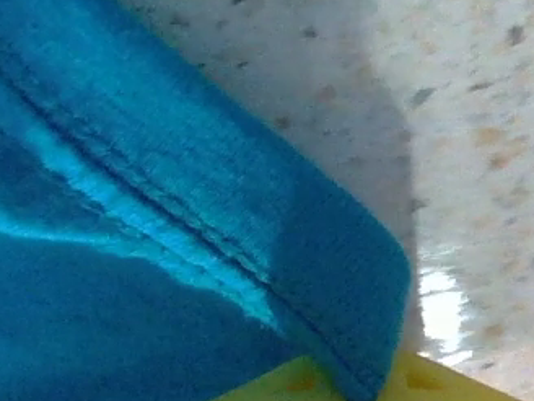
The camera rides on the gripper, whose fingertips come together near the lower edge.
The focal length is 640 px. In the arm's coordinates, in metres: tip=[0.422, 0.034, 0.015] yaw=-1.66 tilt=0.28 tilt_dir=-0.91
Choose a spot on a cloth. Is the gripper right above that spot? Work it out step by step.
Cloth: pixel (78, 246)
Going straight down, the gripper lands at: (359, 374)
Error right in the image ≈ -0.036 m
Error up in the image ≈ 0.026 m
Image right, in the arm's axes = (cos(yaw), sin(yaw)) = (cos(-1.66), sin(-1.66)) = (-0.089, -0.996)
Image up, in the arm's axes = (-sin(yaw), cos(yaw)) = (0.996, -0.089)
Move = error right × image right + error up × image up = -0.036 × (-0.089, -0.996) + 0.026 × (0.996, -0.089) = (0.029, 0.034) m
Target = tip + move = (0.422, 0.034) + (0.029, 0.034) = (0.451, 0.068) m
Length of the move = √(0.029² + 0.034²) = 0.045 m
Lined up (within 0.02 m)? 0.045 ≥ 0.02, so no
